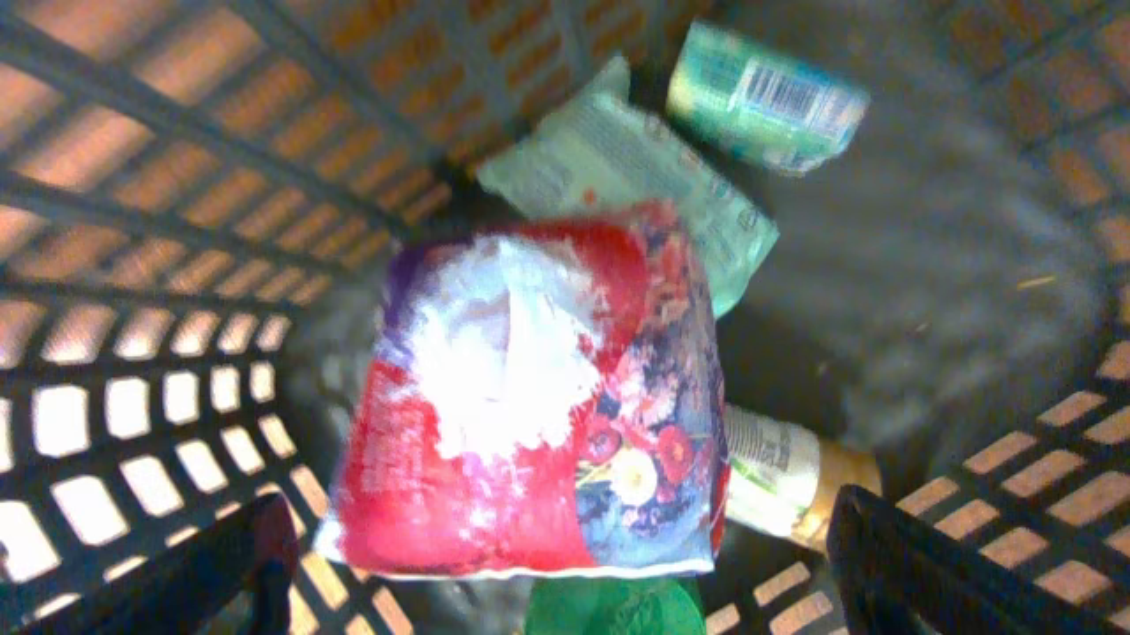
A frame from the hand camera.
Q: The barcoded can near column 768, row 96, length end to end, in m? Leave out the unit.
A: 0.075
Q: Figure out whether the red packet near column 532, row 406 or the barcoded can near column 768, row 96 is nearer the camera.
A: red packet
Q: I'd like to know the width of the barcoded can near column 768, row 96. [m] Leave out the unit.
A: 0.045
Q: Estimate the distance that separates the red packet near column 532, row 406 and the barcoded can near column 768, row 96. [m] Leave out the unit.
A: 0.155
